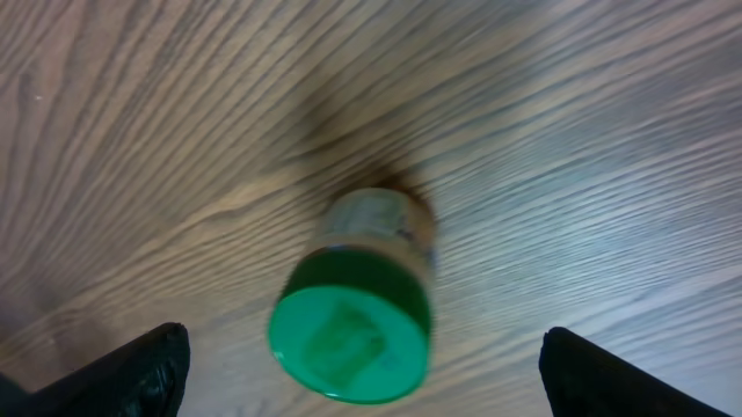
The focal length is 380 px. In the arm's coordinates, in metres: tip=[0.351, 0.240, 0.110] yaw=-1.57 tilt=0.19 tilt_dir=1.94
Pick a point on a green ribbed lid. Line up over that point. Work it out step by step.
Green ribbed lid: pixel (349, 328)
Spot straight below the gripper: (407, 169)
Gap right in the picture ≈ -0.013 m
Gap up in the picture ≈ -0.032 m
Picture right, in the arm's axes = (cos(yaw), sin(yaw)) = (cos(-1.57), sin(-1.57)) = (0.001, -1.000)
Picture up, in the arm's axes = (-sin(yaw), cos(yaw)) = (1.000, 0.001)
Move = gap right · picture right + gap up · picture up = -0.013 · (0.001, -1.000) + (-0.032) · (1.000, 0.001) = (-0.032, 0.013) m
Target = tip + move = (0.351, 0.240) + (-0.032, 0.013) = (0.319, 0.253) m
Distance to move = √((-0.032)² + 0.013²) = 0.035 m
Already lined up (within 0.02 m)? 0.035 ≥ 0.02, so no
